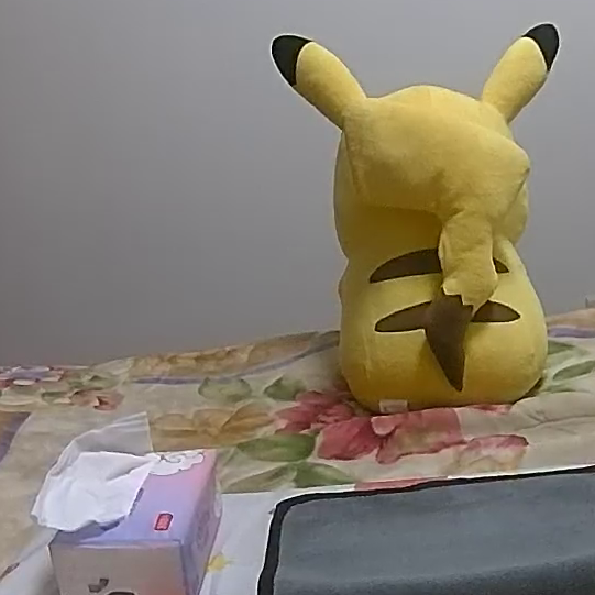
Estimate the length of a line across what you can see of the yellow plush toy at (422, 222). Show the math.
True span: about 35.7 cm
Endpoints: (417, 86), (431, 406)
Apparent span = sqrt((431 - 417)^2 + (406 - 86)^2) = 320 px
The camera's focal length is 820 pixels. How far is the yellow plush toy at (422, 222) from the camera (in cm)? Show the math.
Depth = focal length * true span / apparent span = 820 * 35.7 / 320 = 91.5 cm
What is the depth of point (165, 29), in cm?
165.5
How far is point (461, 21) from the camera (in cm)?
173.7
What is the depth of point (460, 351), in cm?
86.1
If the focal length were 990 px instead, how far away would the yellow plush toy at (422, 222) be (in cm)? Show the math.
Depth = focal length * true span / apparent span = 990 * 35.7 / 320 = 110.4 cm
